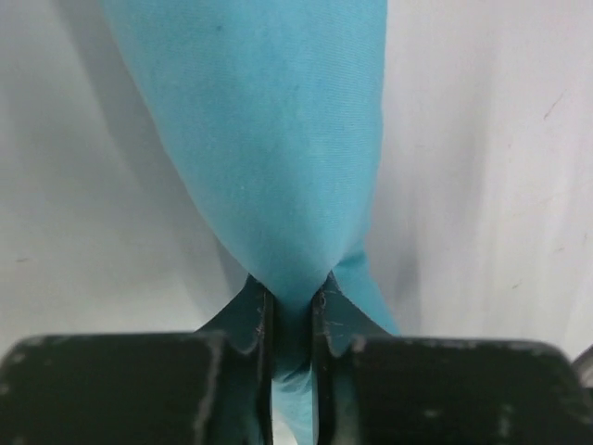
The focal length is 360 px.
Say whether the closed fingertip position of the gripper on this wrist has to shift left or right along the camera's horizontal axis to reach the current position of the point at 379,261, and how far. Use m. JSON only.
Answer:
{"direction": "right", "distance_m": 0.048}

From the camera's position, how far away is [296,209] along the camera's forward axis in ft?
0.38

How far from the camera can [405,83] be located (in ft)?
0.58

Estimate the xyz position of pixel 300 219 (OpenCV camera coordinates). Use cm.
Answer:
(0.2, 0.0, 11.7)

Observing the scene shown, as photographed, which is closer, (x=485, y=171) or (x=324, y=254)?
(x=324, y=254)

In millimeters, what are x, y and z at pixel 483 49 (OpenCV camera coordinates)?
(103, -92, 196)

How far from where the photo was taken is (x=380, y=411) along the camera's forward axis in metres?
0.04

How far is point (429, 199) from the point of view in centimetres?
20.8

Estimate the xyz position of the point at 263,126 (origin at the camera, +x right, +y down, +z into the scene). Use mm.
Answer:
(-10, -28, 110)

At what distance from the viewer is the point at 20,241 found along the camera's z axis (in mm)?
116

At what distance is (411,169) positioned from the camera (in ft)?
0.64

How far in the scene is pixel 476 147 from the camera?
0.22 m

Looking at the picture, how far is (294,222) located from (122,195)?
0.203 feet

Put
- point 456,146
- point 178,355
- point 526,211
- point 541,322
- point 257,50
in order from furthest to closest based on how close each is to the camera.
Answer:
point 541,322 → point 526,211 → point 456,146 → point 257,50 → point 178,355

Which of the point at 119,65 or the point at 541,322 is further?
the point at 541,322

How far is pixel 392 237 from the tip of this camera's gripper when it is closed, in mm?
77

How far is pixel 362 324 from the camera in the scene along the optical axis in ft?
0.27

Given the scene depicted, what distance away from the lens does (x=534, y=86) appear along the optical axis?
0.23 m

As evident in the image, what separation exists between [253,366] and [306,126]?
0.251ft

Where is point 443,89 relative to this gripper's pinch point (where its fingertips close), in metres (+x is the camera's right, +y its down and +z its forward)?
(0.080, -0.086, 0.040)

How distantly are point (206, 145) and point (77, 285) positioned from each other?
7.1 cm

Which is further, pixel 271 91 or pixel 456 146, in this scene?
pixel 456 146

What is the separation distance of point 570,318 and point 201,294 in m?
0.41

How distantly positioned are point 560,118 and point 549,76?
0.04m

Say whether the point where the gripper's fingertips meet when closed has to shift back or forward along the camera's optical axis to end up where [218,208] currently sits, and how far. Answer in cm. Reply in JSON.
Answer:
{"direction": "back", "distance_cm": 3.4}

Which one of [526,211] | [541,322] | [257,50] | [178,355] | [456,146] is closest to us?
[178,355]

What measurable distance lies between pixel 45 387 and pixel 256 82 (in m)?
0.09
